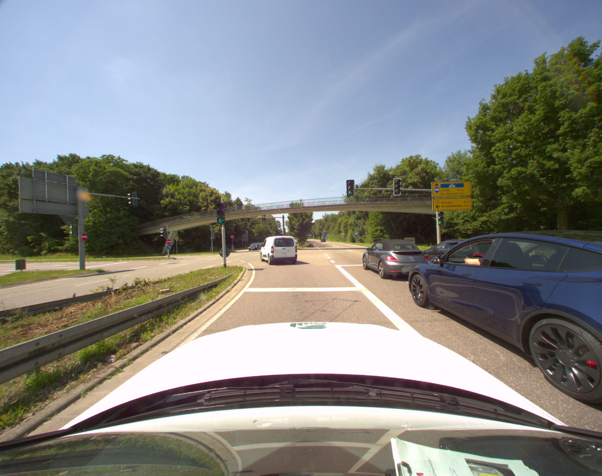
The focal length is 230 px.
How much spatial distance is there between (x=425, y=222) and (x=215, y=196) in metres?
46.6

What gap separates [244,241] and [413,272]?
65811 mm

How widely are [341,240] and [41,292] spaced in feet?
241

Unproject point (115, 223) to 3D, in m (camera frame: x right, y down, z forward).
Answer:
(-33.76, -2.41, 40.05)

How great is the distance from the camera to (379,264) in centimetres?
893

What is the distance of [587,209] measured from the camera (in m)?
17.1

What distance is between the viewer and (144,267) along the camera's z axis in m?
18.0

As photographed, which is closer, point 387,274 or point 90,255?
point 387,274

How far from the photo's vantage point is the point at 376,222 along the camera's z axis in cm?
4234

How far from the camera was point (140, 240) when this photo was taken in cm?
4776

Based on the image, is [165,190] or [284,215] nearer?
[284,215]

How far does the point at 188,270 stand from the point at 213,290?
795 cm

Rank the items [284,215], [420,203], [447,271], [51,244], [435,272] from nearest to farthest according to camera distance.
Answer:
[447,271], [435,272], [420,203], [284,215], [51,244]

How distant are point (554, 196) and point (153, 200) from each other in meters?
60.7

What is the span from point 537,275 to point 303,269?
9.45 m

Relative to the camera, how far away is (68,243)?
39.4m

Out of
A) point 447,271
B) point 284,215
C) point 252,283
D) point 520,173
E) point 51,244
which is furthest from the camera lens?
point 51,244

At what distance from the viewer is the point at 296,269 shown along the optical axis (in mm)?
11799

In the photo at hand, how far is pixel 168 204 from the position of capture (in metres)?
46.6

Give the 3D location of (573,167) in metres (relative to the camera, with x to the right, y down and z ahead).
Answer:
(15.32, -3.91, 12.84)

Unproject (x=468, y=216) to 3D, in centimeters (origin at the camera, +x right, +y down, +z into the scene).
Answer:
(1741, -207, 2409)

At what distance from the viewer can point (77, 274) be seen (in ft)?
45.9

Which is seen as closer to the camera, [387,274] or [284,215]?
[387,274]
